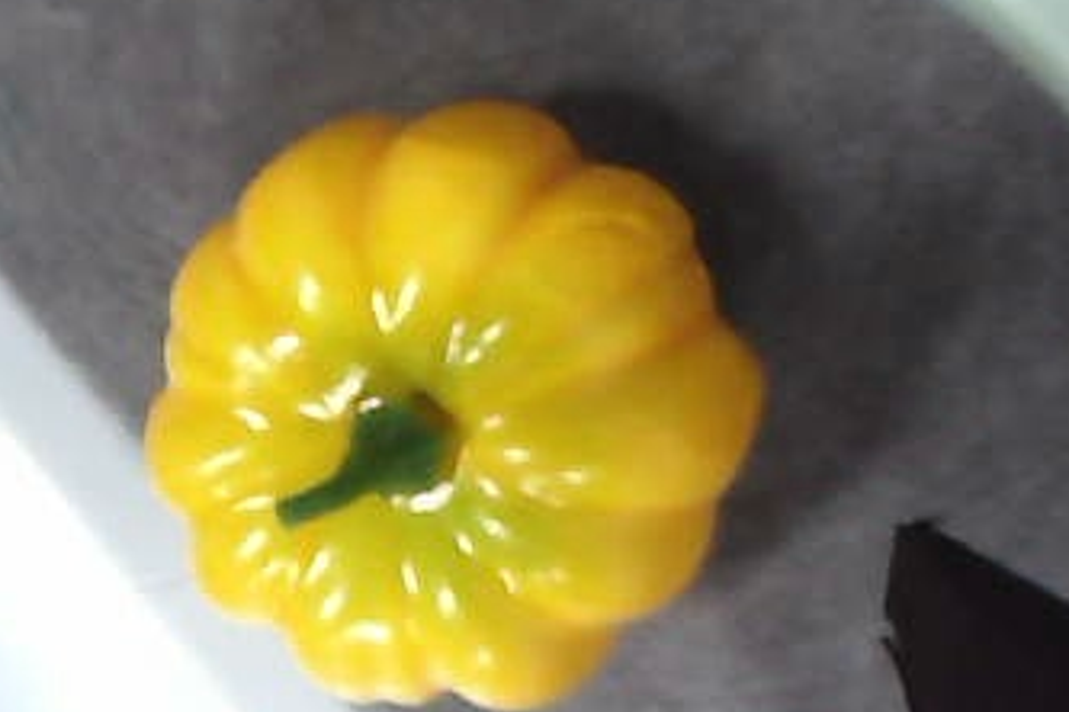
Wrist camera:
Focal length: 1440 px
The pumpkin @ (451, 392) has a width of 79mm.
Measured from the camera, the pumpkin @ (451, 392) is 181mm away.
